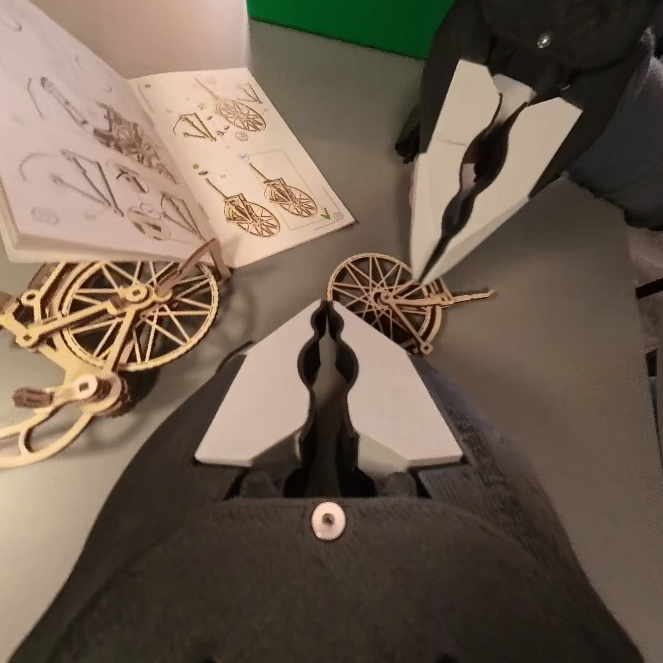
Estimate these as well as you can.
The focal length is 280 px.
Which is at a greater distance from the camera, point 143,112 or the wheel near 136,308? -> point 143,112
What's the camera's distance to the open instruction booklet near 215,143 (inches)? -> 7.5
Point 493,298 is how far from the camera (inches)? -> 7.8
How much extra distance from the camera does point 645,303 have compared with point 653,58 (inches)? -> 4.5
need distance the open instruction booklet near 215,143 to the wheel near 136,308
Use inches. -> 5.3
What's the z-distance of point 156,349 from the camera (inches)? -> 5.4
